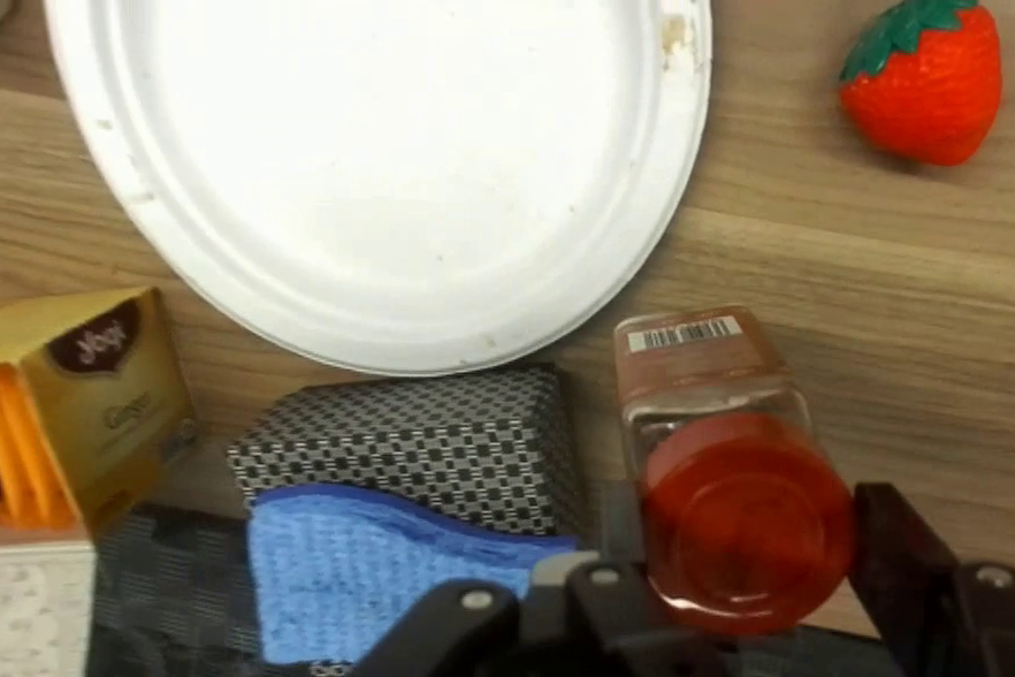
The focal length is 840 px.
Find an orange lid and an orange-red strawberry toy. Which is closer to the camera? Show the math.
Orange lid: at (748, 502), depth ≈ 15.6 cm
Orange-red strawberry toy: at (922, 67), depth ≈ 23.7 cm
Compare the depths: 15.6 < 23.7
Closer to the camera: orange lid
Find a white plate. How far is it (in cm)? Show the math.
Pixel: (395, 165)
Endpoints: (111, 187), (684, 187)
Size in the image = 684 − 111 = 573 px
Physical size ≈ 20.3 cm
Depth = focal length × physical size / size in the image = 840 × 20.3 / 573 = 29.8 cm
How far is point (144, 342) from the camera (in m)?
0.329
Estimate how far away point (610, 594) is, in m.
0.121
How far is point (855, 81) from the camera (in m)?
0.252
